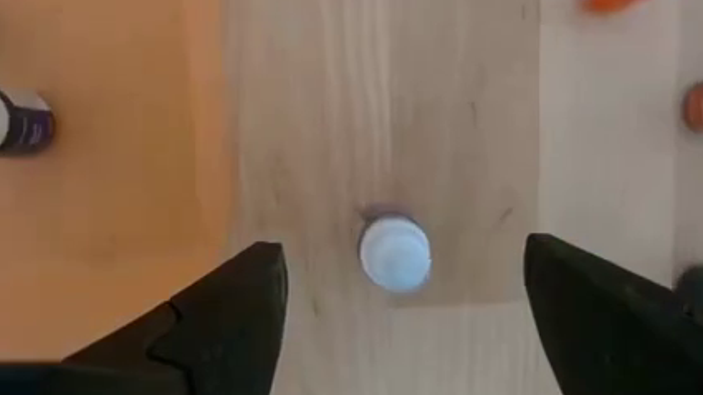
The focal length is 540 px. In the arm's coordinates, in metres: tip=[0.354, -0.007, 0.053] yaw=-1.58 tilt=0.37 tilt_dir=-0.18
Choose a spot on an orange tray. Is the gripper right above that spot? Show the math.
Orange tray: at (73, 227)
Spot straight below the gripper: (399, 243)
Error right in the picture ≈ -0.089 m
Error up in the picture ≈ 0.000 m
Picture right, in the arm's axes = (cos(yaw), sin(yaw)) = (cos(-1.58), sin(-1.58)) = (-0.009, -1.000)
Picture up, in the arm's axes = (-sin(yaw), cos(yaw)) = (1.000, -0.009)
Move = error right × picture right + error up × picture up = -0.089 × (-0.009, -1.000) + 0.000 × (1.000, -0.009) = (0.001, 0.089) m
Goal = tip + move = (0.354, -0.007) + (0.001, 0.089) = (0.355, 0.082) m
Length of the move = √(0.001² + 0.089²) = 0.089 m
Lined up (within 0.02 m)? 0.089 ≥ 0.02, so no
